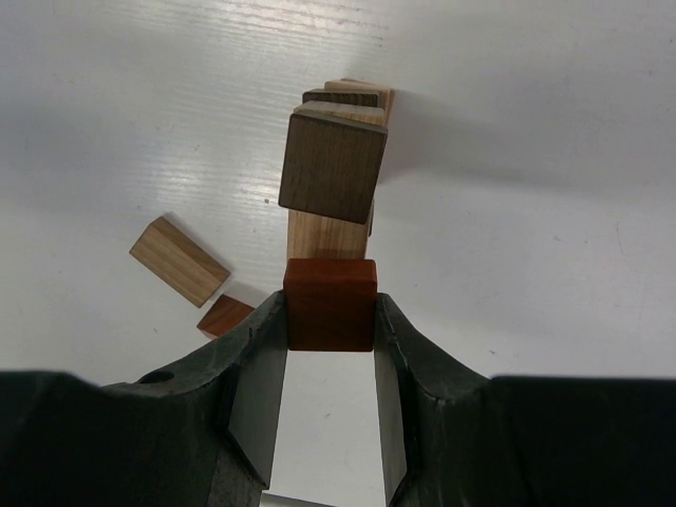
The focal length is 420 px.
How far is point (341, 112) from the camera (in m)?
0.138
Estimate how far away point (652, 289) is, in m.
0.257
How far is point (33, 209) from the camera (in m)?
0.284
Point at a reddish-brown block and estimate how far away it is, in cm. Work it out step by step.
Position in the image: (332, 293)
Edges: (330, 259), (330, 350)
Span in pixels = 350 - 259 = 91 px
Real span ≈ 3.1 cm
Depth = focal length * real span / span in pixels = 420 * 3.1 / 91 = 14.3 cm
